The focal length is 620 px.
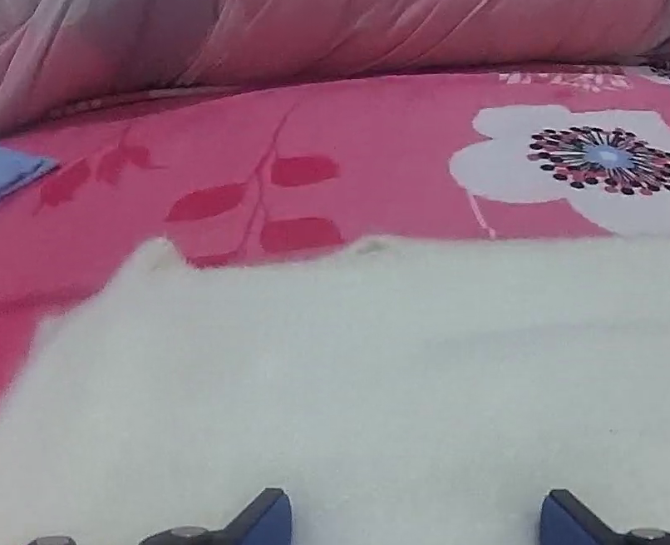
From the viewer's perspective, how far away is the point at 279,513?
0.13m

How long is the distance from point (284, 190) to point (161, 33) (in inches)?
9.46

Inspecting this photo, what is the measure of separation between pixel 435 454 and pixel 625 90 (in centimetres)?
58.1

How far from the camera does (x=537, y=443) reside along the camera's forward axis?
166mm

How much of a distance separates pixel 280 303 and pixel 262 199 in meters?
0.17

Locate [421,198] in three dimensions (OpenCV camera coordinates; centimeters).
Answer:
(5.3, -4.7, 39.0)

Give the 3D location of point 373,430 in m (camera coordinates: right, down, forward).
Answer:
(0.011, 0.046, 0.177)

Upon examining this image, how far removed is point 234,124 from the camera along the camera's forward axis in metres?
0.50

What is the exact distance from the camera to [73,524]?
14.4 centimetres

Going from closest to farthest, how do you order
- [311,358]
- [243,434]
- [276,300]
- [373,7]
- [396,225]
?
[243,434], [311,358], [276,300], [396,225], [373,7]

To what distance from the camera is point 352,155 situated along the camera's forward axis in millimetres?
445

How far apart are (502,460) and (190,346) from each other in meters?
0.11

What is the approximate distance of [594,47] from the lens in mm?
652

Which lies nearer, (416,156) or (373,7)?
(416,156)

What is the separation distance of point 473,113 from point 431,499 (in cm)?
42.1

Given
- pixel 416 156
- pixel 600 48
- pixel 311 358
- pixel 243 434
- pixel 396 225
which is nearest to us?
pixel 243 434

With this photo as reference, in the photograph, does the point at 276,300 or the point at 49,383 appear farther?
the point at 276,300

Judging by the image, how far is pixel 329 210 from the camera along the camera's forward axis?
381 mm

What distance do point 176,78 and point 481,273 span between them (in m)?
0.42

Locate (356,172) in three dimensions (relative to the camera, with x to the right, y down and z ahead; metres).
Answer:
(0.014, -0.068, 0.423)

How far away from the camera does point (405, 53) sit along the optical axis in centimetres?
58.9

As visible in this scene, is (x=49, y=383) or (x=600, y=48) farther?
(x=600, y=48)

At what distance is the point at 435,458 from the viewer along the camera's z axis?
16.4 centimetres
